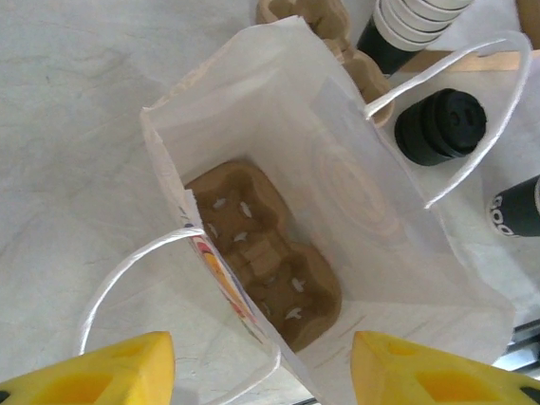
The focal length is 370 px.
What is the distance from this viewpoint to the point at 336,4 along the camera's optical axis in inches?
18.46

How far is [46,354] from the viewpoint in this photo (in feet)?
1.253

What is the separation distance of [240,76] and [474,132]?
1.184ft

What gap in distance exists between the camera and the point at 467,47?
0.177m

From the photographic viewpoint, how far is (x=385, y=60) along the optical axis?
47.7cm

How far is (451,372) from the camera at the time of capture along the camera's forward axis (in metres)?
0.070

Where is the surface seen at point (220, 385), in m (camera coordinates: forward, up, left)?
(0.410, -0.205, 0.055)

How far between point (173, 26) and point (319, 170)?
1.068ft

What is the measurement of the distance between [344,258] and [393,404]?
32.1cm

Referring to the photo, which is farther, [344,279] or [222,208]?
[222,208]

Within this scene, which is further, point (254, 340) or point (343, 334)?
point (254, 340)

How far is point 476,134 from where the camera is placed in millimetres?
475

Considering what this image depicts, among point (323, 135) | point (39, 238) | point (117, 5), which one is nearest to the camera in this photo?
point (323, 135)

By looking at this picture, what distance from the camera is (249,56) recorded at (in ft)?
0.745

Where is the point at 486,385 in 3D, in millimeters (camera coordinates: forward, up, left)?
(65, -32, -38)

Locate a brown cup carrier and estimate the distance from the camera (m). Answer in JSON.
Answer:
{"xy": [265, 256], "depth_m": 0.409}

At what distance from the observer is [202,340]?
0.417m

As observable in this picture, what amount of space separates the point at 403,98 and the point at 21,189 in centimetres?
51.2
